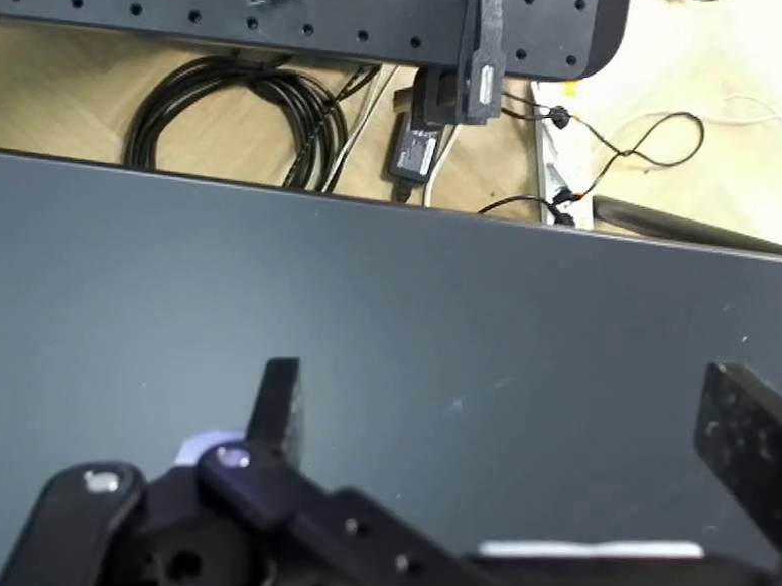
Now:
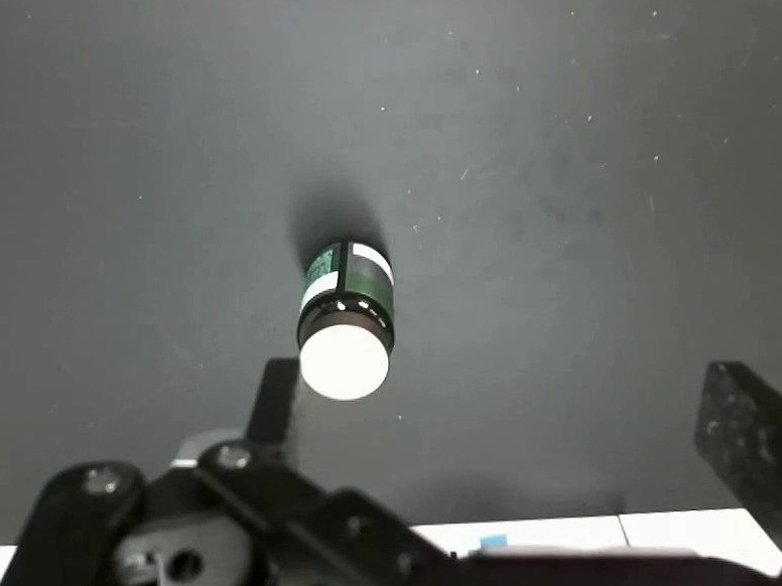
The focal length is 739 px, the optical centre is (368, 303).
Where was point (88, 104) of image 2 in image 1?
out of view
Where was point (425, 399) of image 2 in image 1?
out of view
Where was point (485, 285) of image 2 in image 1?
out of view
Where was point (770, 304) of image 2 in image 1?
out of view
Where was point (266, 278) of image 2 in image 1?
out of view
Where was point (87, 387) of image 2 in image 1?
out of view
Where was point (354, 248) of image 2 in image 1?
out of view
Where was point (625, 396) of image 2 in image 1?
out of view
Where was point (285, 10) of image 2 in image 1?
out of view
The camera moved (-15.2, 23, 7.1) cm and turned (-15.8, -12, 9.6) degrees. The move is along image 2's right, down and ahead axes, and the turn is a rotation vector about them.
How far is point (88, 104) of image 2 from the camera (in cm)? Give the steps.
Same point in image 1: out of view, so can't triangulate
Depth by eye: about 48.9 cm
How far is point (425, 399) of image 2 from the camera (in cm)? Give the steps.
Same point in image 1: out of view, so can't triangulate
Depth by eye: about 61.3 cm
